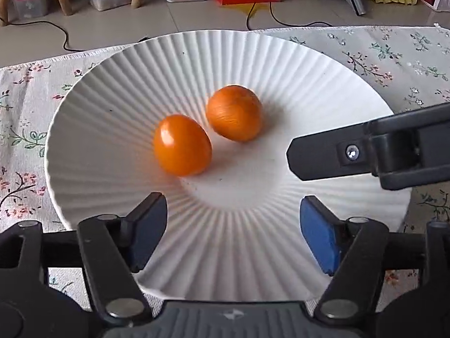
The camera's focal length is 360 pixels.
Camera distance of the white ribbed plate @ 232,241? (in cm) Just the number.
17.4

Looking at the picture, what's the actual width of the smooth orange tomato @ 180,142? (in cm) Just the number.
3.2

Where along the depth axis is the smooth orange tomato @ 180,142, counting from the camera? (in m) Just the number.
0.199

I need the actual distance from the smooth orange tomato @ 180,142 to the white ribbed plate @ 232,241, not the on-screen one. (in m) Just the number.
0.061

